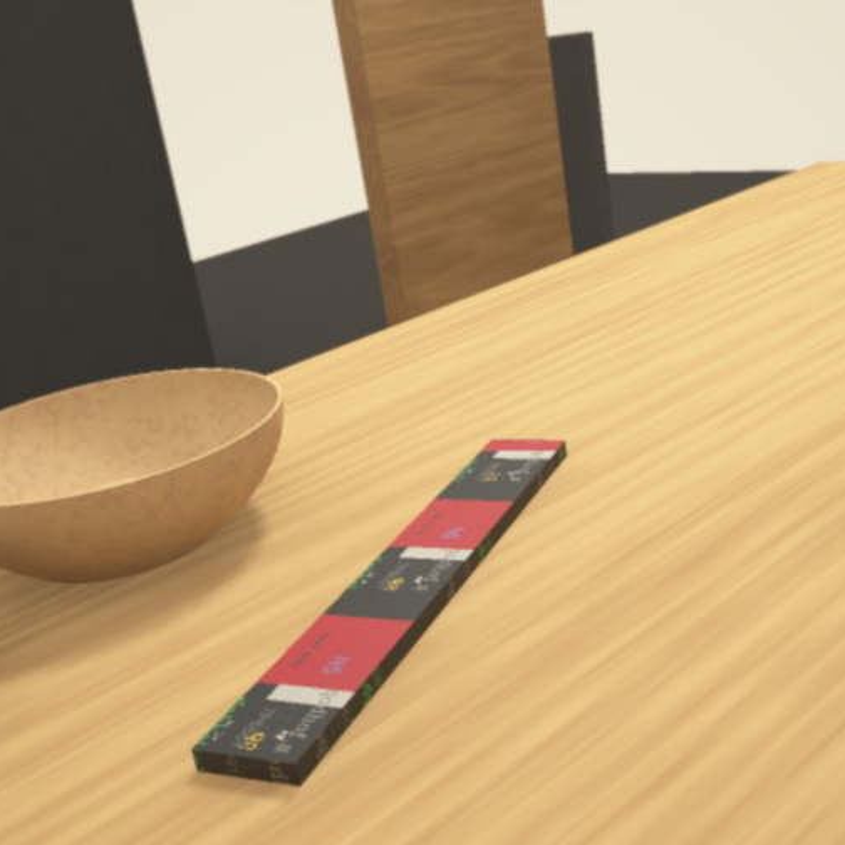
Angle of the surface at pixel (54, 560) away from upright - 39°
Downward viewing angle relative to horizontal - 19°
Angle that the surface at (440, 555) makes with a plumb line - 90°
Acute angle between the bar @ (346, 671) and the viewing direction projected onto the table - 28°
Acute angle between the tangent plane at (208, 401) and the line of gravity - 21°
